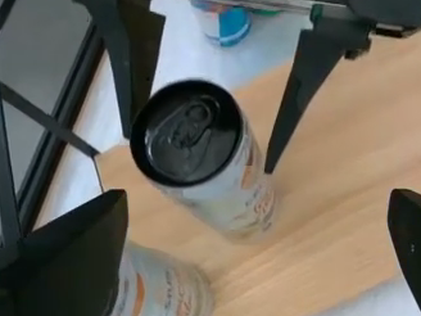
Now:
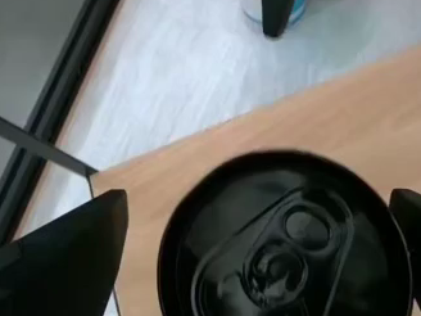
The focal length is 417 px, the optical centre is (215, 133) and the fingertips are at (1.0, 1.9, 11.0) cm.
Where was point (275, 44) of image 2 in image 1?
[229, 53]
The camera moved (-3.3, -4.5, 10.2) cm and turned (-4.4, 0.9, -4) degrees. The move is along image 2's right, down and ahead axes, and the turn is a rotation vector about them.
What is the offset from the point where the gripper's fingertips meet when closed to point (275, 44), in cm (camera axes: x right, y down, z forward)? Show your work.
Same point in image 1: (229, 53)
Lens distortion: small
Corrected for the turn = (229, 53) rotated by (4.4, -0.9, 4) degrees = (229, 20)
Shift in x = 229 − 275 = -46 px
Pixels from centre = 229 − 215 = 14 px
Depth = (focal length × move right − pixels from centre × move ahead) ÷ shift = (417 × (-3.3) − 14 × 10.2) ÷ (-46) = (-1376.1 − 142.8) ÷ (-46) = -1518.9 ÷ (-46) = 33.0 cm
Right of the camera = (x − centre x) × depth ÷ focal length = (275 − 215) × 33.0 ÷ 417 = 4.7 cm
Down from the camera = (y − centre y) × depth ÷ focal length = (44 − 133) × 33.0 ÷ 417 = -7.0 cm
From the fingertips = (right, down, depth) − fingertips = (4.7, -7.0, 33.0) − (1.0, 1.9, 11.0) = (3.7, -8.9, 22.0) cm
Between the fingers? no
